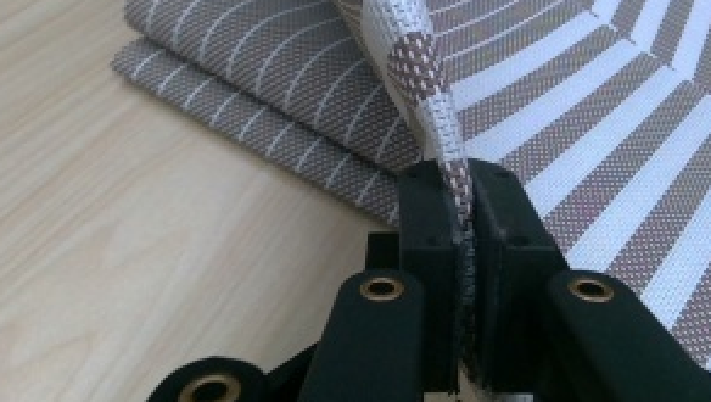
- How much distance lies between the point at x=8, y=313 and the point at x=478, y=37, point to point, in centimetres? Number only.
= 19.7
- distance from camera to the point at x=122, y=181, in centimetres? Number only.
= 19.8
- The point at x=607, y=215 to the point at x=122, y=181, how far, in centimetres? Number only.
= 16.9
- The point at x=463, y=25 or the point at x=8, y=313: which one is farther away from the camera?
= point at x=463, y=25
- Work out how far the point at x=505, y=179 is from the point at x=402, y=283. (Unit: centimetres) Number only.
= 4.2
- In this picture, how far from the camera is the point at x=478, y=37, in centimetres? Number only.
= 22.3
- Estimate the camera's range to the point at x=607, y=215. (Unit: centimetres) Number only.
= 16.8
